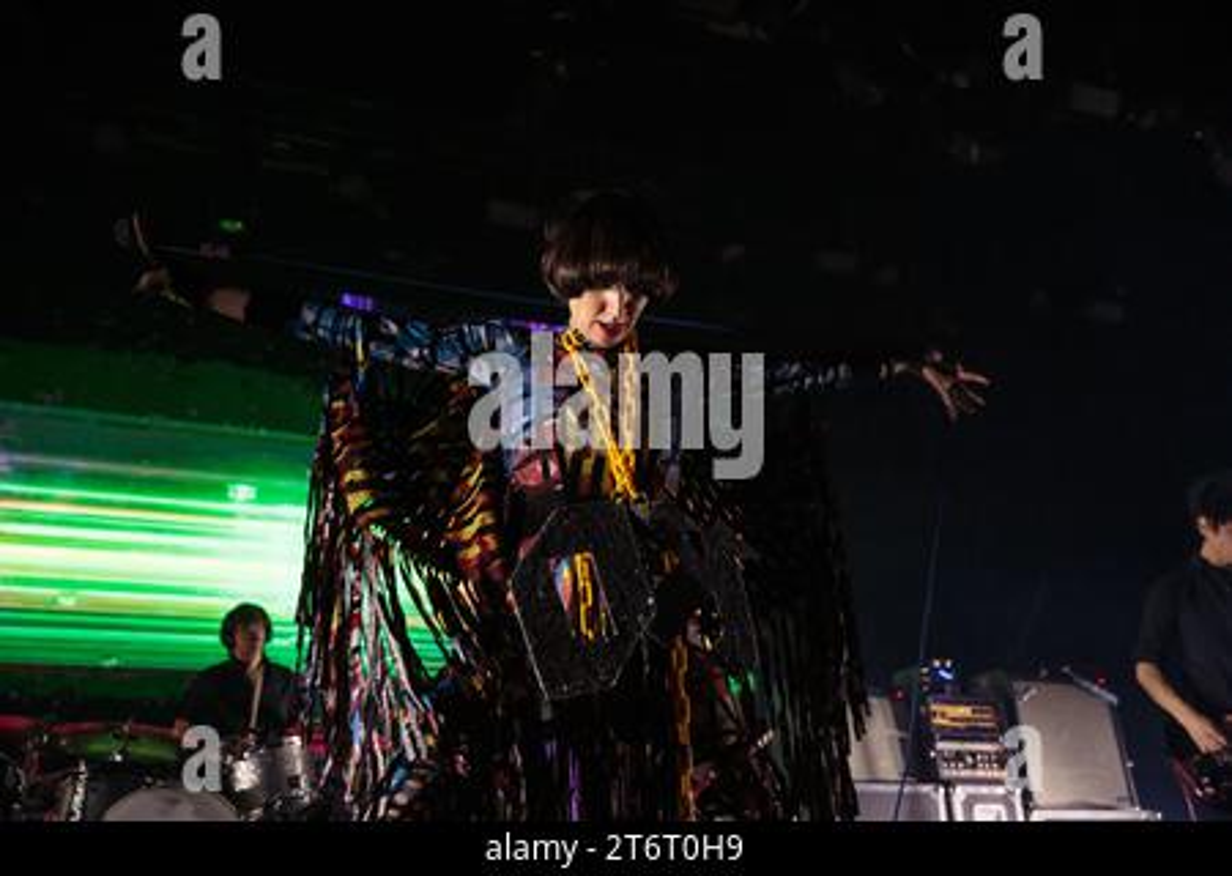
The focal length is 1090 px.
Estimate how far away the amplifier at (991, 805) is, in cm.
504.3
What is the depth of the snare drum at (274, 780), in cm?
412.9
